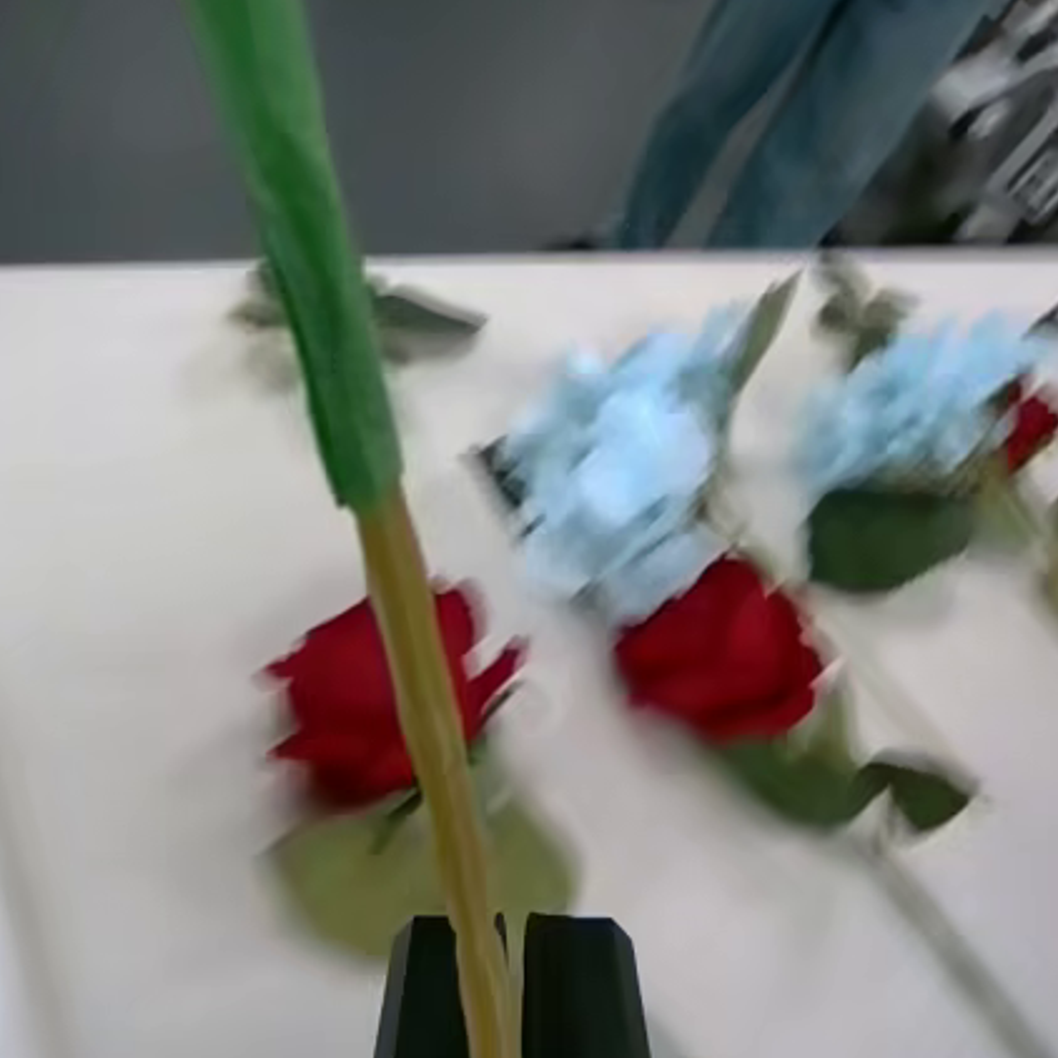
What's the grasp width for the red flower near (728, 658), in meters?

Roughly 0.070 meters

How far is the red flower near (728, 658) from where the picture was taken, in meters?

Roughly 0.378 meters

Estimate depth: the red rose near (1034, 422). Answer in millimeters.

Roughly 609 millimeters

